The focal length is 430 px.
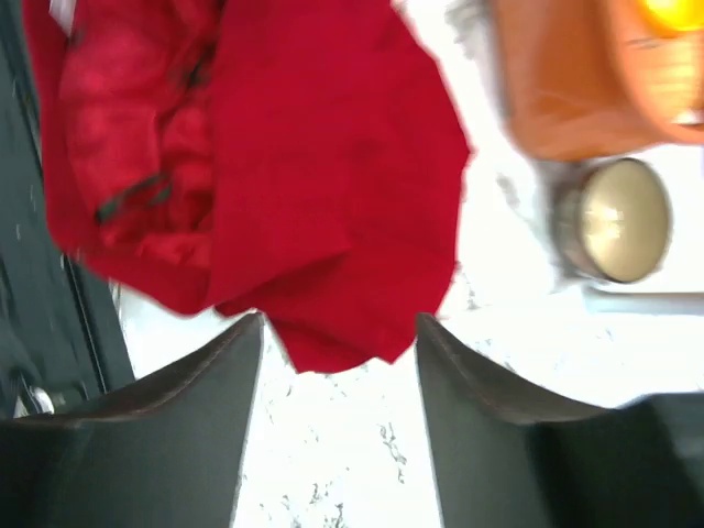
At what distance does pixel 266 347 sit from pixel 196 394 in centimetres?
30.9

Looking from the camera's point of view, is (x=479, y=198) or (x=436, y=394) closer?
(x=436, y=394)

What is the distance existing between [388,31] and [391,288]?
0.725ft

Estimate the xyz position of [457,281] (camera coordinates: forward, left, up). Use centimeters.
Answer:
(44.8, -10.6, -1.5)

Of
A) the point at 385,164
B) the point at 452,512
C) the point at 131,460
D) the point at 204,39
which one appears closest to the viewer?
the point at 131,460

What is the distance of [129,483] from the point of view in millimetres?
62

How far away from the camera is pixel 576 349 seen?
49.9 centimetres

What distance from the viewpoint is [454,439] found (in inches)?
3.50

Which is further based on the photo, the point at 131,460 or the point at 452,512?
the point at 452,512

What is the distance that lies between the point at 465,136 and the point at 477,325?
0.19 m

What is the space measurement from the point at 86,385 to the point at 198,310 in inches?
6.68

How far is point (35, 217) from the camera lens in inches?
13.13

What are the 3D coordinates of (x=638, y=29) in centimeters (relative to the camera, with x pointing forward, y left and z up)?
(40.7, -27.0, 22.6)

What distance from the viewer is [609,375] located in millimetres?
515

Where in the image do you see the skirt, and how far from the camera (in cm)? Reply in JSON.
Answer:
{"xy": [297, 165], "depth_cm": 31.1}

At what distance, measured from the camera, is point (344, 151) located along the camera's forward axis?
13.10 inches

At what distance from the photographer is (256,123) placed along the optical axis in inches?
12.24

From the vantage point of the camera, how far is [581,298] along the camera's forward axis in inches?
18.23
